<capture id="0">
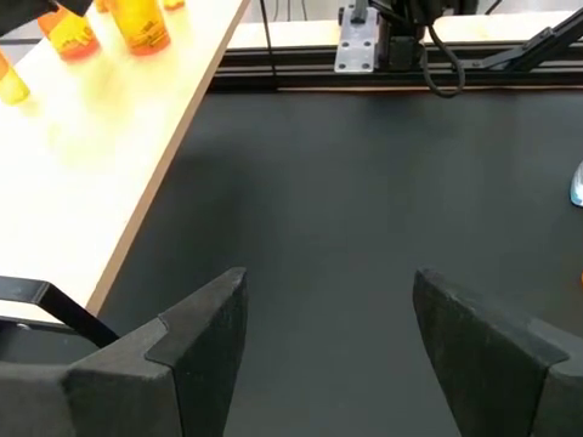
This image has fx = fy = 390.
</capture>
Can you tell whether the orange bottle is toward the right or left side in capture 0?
left
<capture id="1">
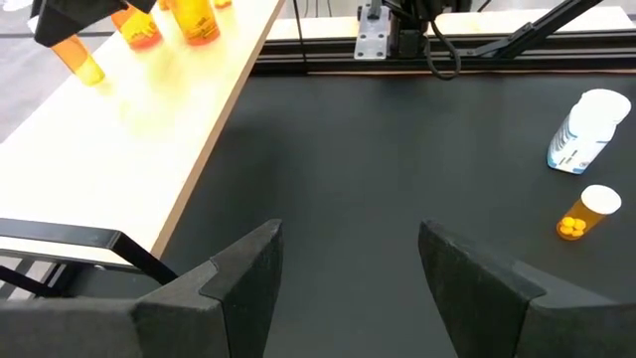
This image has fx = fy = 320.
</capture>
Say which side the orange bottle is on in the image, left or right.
left
